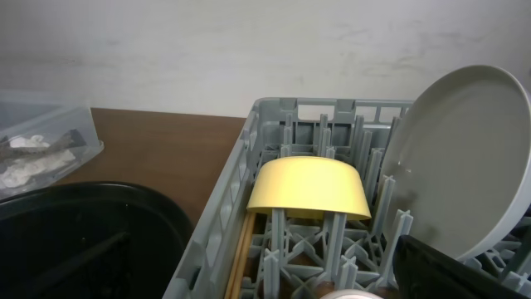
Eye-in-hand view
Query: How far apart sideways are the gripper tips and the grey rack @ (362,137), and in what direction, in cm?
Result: Around 16.4 centimeters to the right.
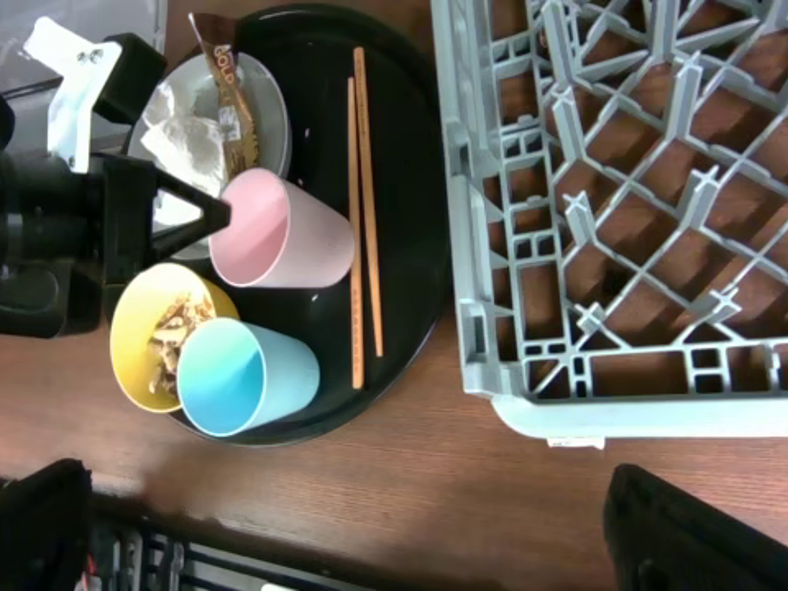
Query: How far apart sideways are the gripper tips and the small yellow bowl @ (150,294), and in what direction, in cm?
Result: Around 17.0 centimeters to the left.
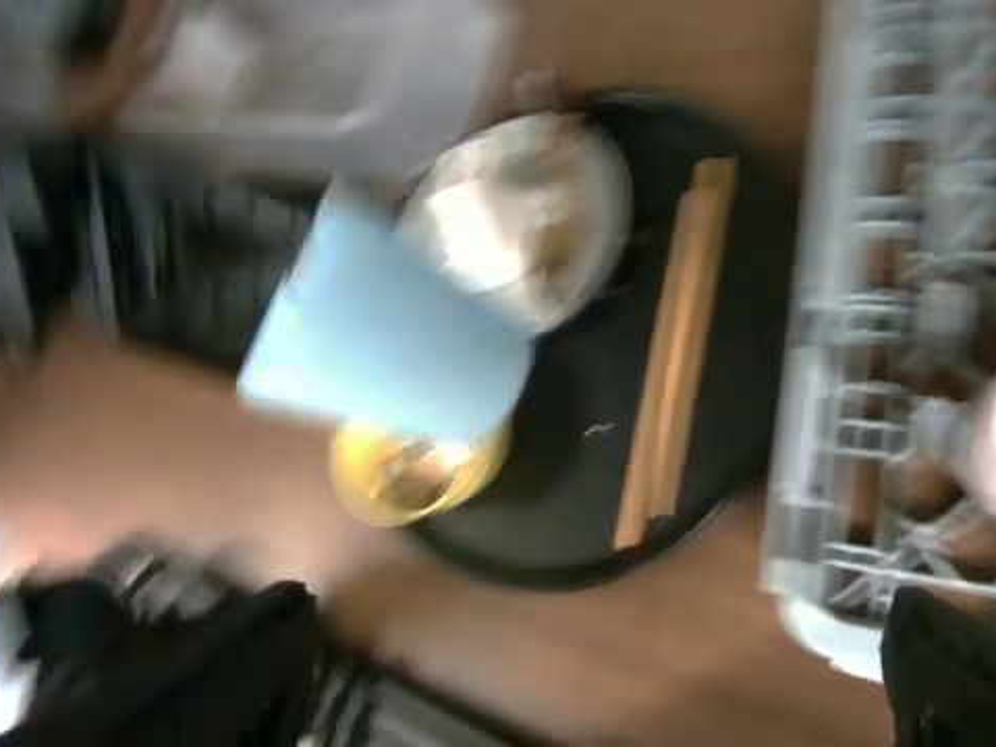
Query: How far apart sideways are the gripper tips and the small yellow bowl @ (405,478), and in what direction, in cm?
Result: Around 13.7 centimeters to the left.
